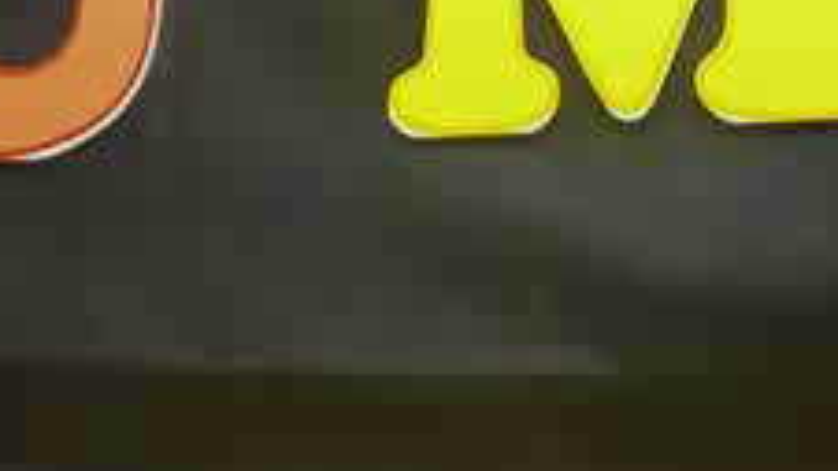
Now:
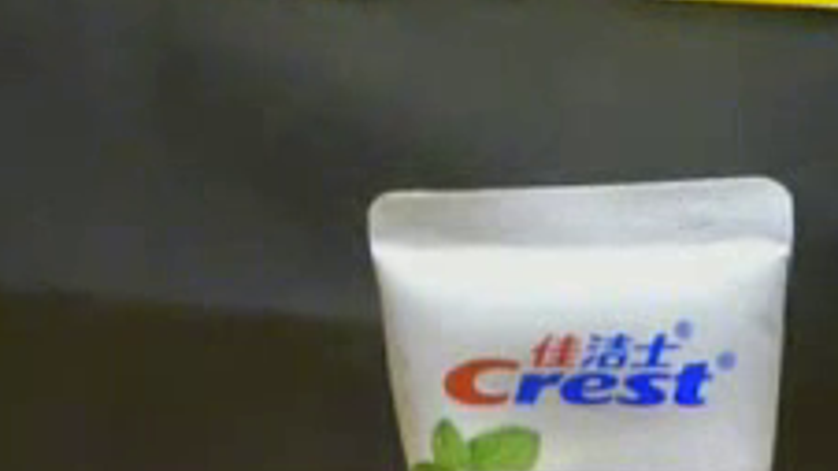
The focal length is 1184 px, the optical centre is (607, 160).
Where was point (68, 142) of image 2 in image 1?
[319, 264]
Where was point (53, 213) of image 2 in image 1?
[312, 317]
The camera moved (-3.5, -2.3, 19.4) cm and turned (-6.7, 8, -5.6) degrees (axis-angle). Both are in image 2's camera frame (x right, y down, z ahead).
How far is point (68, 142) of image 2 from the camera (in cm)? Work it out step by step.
Same point in image 1: (319, 264)
Lens distortion: too large to triangulate
Depth: about 51.9 cm
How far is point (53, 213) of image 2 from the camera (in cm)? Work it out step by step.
Same point in image 1: (312, 317)
Lens distortion: too large to triangulate
Depth: about 52.0 cm
